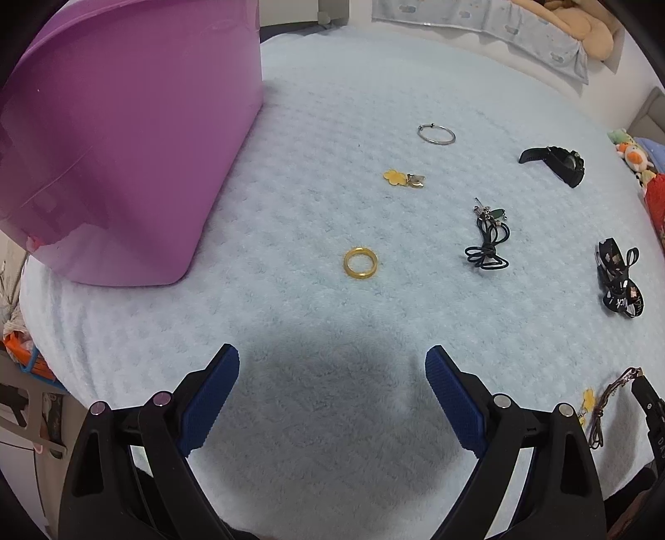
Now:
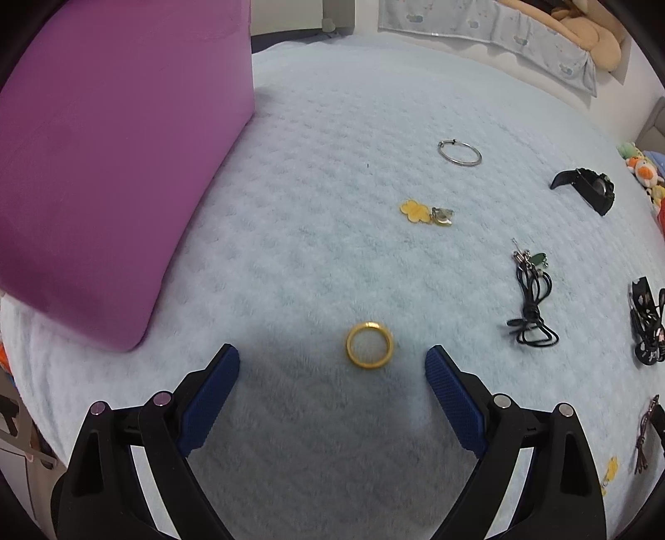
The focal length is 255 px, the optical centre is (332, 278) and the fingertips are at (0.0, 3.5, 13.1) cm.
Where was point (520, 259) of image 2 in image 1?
[480, 212]
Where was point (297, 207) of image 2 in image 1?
[307, 175]
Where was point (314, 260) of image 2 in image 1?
[319, 210]
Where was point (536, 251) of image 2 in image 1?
[496, 207]
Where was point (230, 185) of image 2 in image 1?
[250, 161]
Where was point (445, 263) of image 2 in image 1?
[416, 211]
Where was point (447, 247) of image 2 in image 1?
[418, 201]
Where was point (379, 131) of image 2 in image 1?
[369, 119]
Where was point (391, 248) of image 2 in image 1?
[375, 201]
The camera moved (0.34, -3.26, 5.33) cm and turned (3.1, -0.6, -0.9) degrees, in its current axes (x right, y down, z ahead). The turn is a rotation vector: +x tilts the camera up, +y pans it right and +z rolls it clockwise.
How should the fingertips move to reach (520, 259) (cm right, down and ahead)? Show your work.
In image 1: (480, 212)
Lens distortion: too large to triangulate
Estimated depth ≈ 13.8 cm
Right of the camera ≈ 12.7 cm
Down from the camera ≈ -1.2 cm
Offset = (right, down, depth) - fingertips = (12.7, -1.2, 13.8) - (0.0, 3.5, 13.1) = (12.7, -4.7, 0.7) cm
Between the fingers? no
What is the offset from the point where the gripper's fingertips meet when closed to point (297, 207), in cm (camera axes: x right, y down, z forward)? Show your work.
In image 1: (307, 175)
Lens distortion: too large to triangulate
Estimated depth ≈ 16.2 cm
Right of the camera = (x - centre x) * depth / focal length = (297 - 332) * 16.2 / 255 = -2.2 cm
Down from the camera = (y - centre y) * depth / focal length = (207 - 278) * 16.2 / 255 = -4.5 cm
Offset = (right, down, depth) - fingertips = (-2.2, -4.5, 16.2) - (0.0, 3.5, 13.1) = (-2.2, -8.0, 3.1) cm
Between the fingers? no
